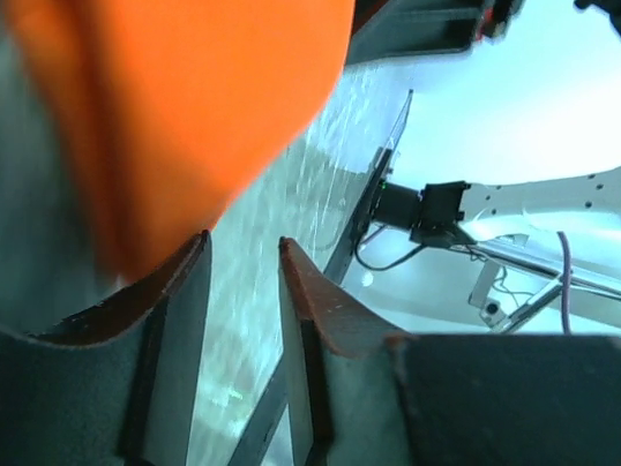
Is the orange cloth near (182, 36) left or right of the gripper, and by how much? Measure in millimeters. left: 14
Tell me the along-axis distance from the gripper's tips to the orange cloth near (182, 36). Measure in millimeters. 21
